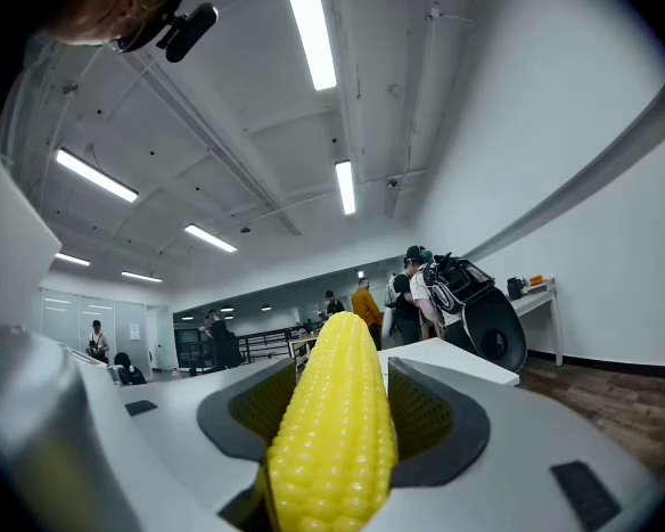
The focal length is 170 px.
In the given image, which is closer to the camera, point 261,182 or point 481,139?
point 481,139

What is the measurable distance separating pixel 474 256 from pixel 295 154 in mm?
3145

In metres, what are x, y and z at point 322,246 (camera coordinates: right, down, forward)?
(-0.253, -0.503, 4.447)

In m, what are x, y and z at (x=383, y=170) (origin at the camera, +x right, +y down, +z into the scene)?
(0.927, -1.794, 2.909)

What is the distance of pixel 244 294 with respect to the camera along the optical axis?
14.909 ft

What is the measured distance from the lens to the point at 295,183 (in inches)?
118.70

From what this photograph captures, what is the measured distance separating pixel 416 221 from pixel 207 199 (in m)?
4.550

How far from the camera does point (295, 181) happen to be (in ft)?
9.710

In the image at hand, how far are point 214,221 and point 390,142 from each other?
156.65 inches

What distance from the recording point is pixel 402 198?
139.15 inches

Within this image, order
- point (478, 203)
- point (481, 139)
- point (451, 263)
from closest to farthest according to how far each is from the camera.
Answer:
point (451, 263) < point (481, 139) < point (478, 203)

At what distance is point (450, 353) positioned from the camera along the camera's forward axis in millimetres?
714

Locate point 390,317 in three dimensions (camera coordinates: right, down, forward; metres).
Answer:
(0.726, 0.650, 2.052)

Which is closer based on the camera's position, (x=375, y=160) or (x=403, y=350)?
(x=403, y=350)

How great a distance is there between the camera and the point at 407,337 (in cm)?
190.1

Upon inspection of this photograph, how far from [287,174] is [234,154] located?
0.944m

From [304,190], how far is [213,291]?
4.087 meters

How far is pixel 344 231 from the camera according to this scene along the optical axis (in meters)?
4.440

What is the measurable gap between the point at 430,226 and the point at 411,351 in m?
2.949

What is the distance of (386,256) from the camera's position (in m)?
4.135

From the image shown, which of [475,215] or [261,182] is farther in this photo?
[261,182]

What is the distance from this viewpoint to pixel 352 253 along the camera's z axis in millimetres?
4285

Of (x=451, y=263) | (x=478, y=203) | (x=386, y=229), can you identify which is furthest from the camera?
(x=386, y=229)
